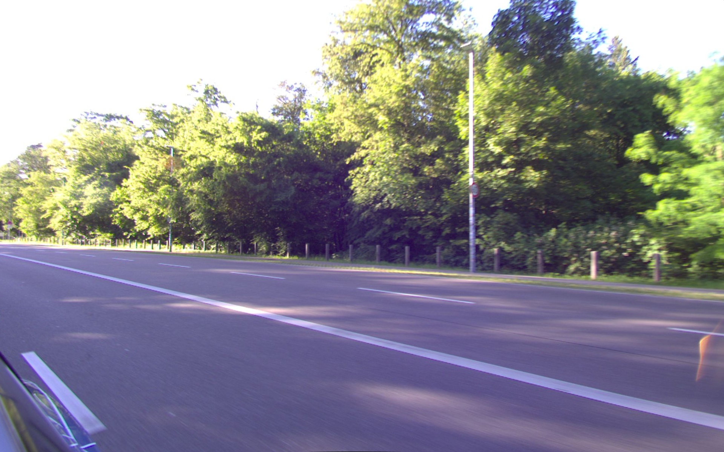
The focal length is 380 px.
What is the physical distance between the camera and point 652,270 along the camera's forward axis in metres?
12.0

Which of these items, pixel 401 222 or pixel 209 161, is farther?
pixel 209 161

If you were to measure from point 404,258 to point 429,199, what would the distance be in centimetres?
312

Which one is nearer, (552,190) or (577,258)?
(577,258)

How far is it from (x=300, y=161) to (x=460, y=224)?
10.4 m

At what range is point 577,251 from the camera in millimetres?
13106

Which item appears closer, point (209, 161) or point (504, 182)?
point (504, 182)

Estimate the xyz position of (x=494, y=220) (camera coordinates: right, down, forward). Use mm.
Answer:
(5402, -165, 14759)

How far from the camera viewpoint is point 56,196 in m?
50.4

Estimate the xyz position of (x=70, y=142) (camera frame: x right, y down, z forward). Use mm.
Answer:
(-36112, -10086, 47559)

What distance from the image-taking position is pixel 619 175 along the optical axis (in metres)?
17.0

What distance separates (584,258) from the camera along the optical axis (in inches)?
511

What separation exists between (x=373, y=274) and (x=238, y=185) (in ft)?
39.7

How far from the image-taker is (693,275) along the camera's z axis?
448 inches

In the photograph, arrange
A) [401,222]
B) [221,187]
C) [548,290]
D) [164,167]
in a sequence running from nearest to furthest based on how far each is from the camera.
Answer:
1. [548,290]
2. [401,222]
3. [221,187]
4. [164,167]

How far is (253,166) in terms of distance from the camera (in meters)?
22.0

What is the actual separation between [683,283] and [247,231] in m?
24.7

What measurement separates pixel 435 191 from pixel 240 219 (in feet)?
46.2

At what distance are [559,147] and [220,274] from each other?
42.5 ft

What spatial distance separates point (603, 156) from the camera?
16.4 metres

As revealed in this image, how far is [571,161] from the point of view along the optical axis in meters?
16.4

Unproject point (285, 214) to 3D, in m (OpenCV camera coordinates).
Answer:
(-4.24, -0.61, 22.47)

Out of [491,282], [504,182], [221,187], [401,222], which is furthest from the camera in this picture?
[221,187]
